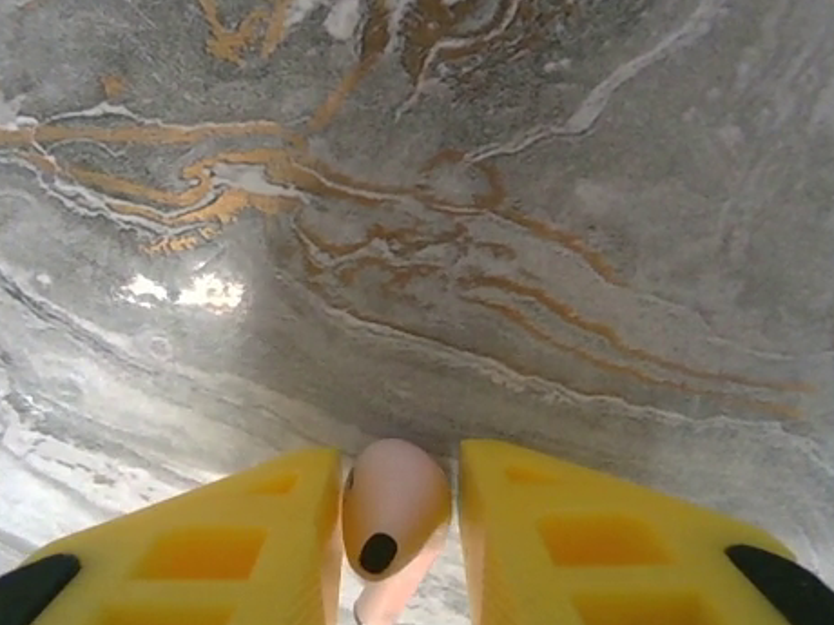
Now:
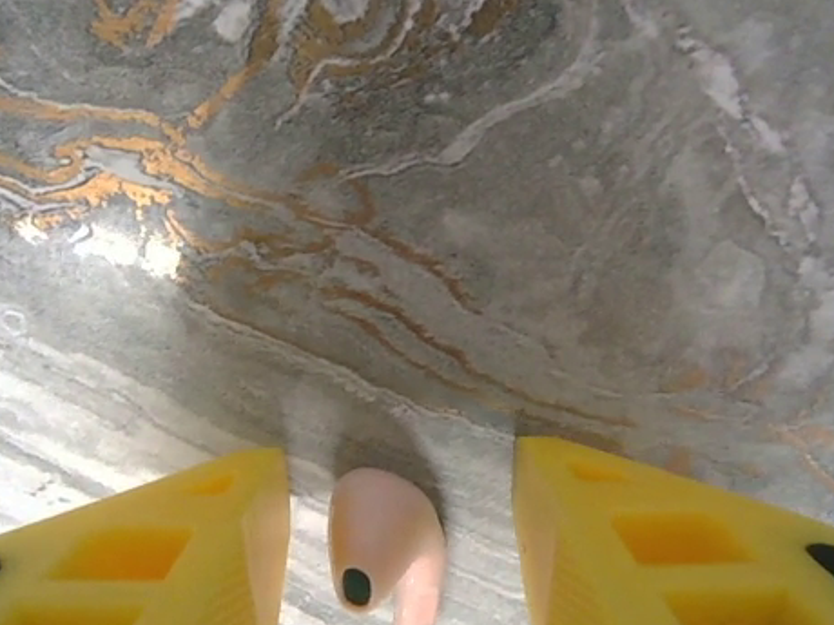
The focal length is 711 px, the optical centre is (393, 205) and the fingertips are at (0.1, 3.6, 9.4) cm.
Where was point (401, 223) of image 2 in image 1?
[533, 201]
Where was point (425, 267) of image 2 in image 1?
[562, 243]
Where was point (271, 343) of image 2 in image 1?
[412, 341]
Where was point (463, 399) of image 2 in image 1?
[617, 379]
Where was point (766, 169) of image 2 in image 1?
out of view
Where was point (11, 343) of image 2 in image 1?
[159, 369]
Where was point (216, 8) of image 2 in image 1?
[325, 8]
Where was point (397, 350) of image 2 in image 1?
[543, 334]
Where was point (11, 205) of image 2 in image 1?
[147, 232]
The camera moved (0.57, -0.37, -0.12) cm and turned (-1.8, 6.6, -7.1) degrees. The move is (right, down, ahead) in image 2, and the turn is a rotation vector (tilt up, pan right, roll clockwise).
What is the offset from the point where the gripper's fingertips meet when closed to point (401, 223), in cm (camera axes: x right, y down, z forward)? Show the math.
Same point in image 1: (533, 201)
Lens distortion: small
Corrected for the turn = (533, 201) rotated by (1.8, -6.6, 7.1) degrees = (450, 191)
Parallax in x = 450 - 401 = 49 px
Pixels from centre = 450 - 393 = 57 px
Depth = (focal length · move right - pixels from centre · move ahead) / parallax = (711 · 0.57 - 57 · (-0.12)) / 49 = (405.27 - (-6.84)) / 49 = 412.11 / 49 = 8.4 cm
Right of the camera = (x - centre x) · depth / focal length = (401 - 393) · 8.4 / 711 = 0.1 cm
Down from the camera = (y - centre y) · depth / focal length = (223 - 205) · 8.4 / 711 = 0.2 cm
Offset = (right, down, depth) - fingertips = (0.1, 0.2, 8.4) - (0.1, 3.6, 9.4) = (0.0, -3.4, -1.0) cm
If I closed now, would that point be between the fingertips? no
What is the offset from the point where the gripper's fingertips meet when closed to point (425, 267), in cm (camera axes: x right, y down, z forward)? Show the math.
Same point in image 1: (562, 243)
Lens distortion: small
Corrected for the turn = (562, 243) rotated by (1.8, -6.6, 7.1) degrees = (473, 235)
Parallax in x = 473 - 425 = 48 px
Pixels from centre = 473 - 393 = 80 px
Depth = (focal length · move right - pixels from centre · move ahead) / parallax = (711 · 0.57 - 80 · (-0.12)) / 48 = (405.27 - (-9.6)) / 48 = 414.87 / 48 = 8.6 cm
Right of the camera = (x - centre x) · depth / focal length = (425 - 393) · 8.6 / 711 = 0.4 cm
Down from the camera = (y - centre y) · depth / focal length = (267 - 205) · 8.6 / 711 = 0.7 cm
Offset = (right, down, depth) - fingertips = (0.4, 0.7, 8.6) - (0.1, 3.6, 9.4) = (0.3, -2.9, -0.8) cm
If I closed now, would that point be between the fingertips? no
